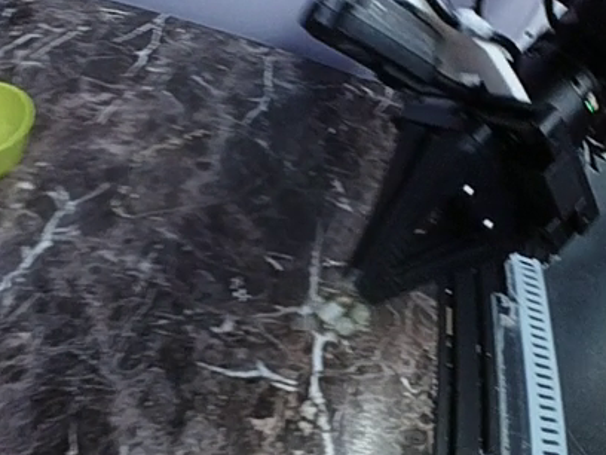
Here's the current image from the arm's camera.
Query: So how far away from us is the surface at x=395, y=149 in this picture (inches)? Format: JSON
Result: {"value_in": 9.2}
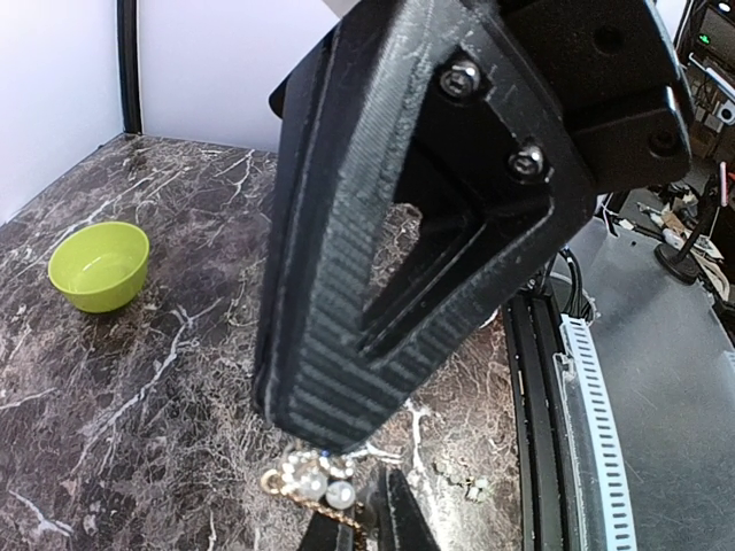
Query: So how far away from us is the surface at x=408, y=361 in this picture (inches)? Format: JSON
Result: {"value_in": 2.5}
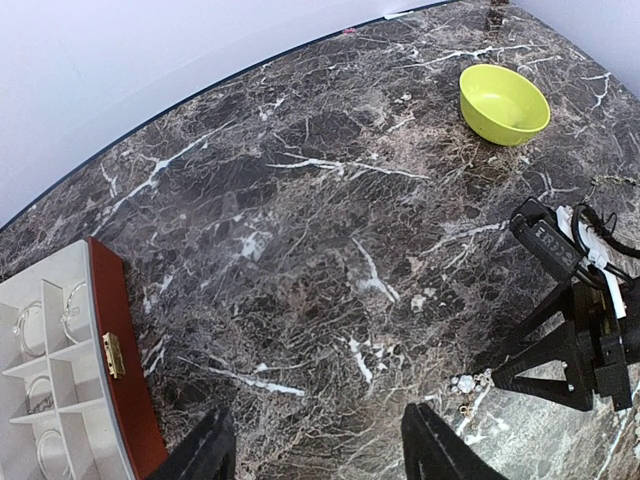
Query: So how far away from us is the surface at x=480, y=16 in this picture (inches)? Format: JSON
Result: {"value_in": 19.1}
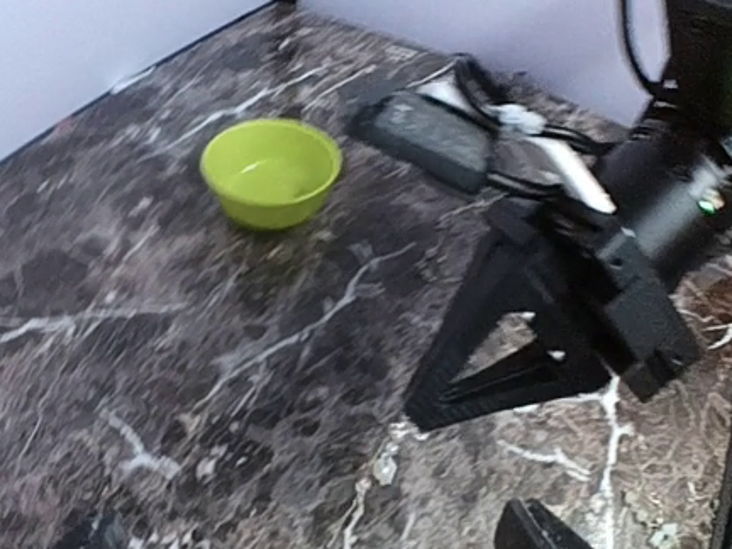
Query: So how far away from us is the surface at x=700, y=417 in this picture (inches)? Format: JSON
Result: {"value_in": 16.0}
